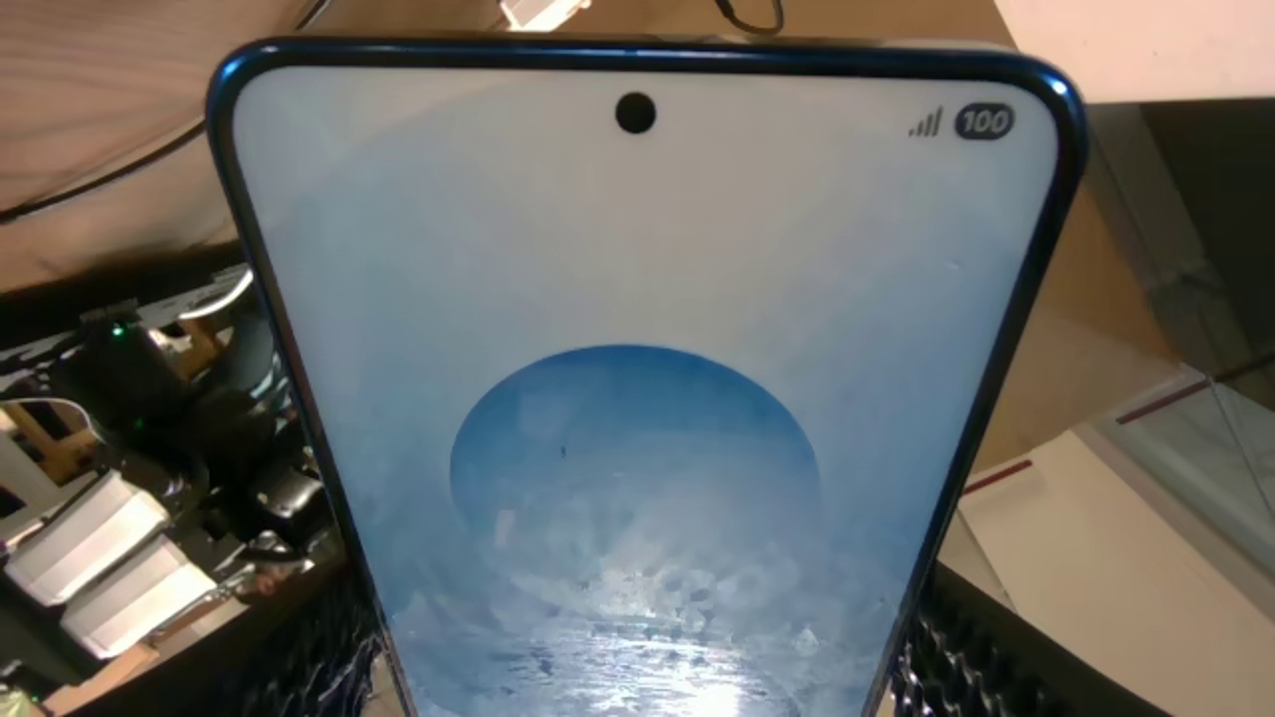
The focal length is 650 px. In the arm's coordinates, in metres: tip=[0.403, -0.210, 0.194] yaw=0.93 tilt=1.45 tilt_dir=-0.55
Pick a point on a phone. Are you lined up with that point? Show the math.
Phone: pixel (638, 399)
Going straight down, the gripper lands at: (636, 588)
Gap right in the picture ≈ 0.020 m
Gap up in the picture ≈ 0.009 m
Picture right, in the arm's axes = (cos(yaw), sin(yaw)) = (cos(0.93), sin(0.93)) = (0.598, 0.802)
Picture up, in the arm's axes = (-sin(yaw), cos(yaw)) = (-0.802, 0.598)
Move = gap right * picture right + gap up * picture up = 0.020 * (0.598, 0.802) + 0.009 * (-0.802, 0.598) = (0.005, 0.021) m
New position = tip + move = (0.403, -0.210) + (0.005, 0.021) = (0.408, -0.189) m
Length of the move = sqrt(0.005^2 + 0.021^2) = 0.022 m
Lined up (within 0.02 m)? 0.022 >= 0.02, so no
